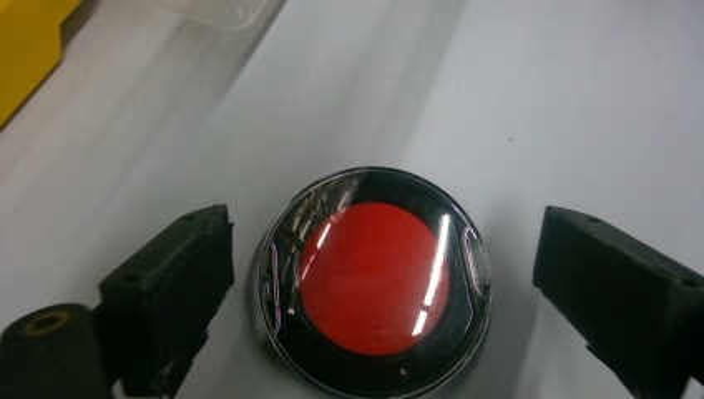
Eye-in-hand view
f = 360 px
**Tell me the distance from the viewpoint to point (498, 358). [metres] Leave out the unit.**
0.097

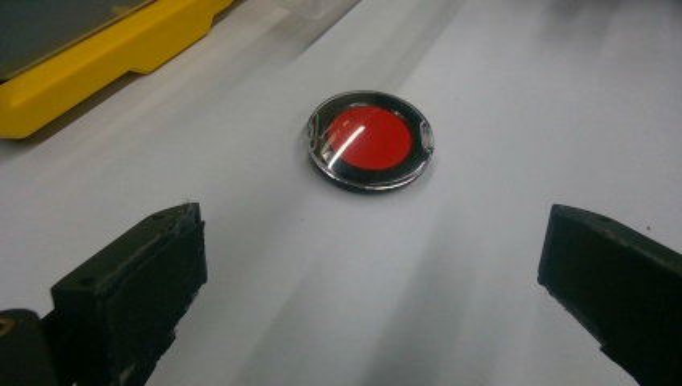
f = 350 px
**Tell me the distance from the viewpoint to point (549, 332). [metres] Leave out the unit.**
0.130

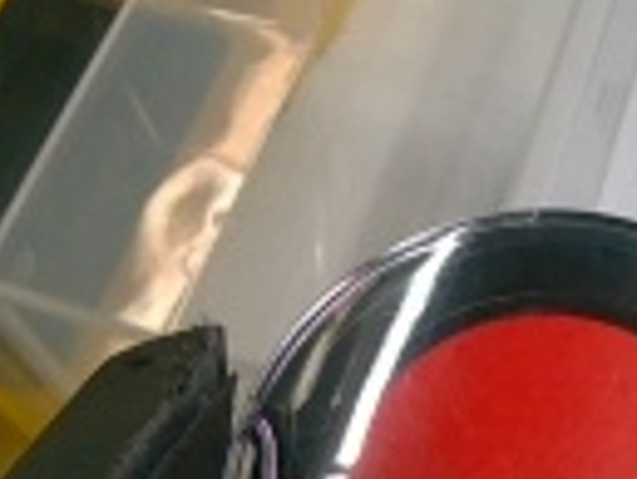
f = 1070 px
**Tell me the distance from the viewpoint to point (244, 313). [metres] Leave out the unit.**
0.263

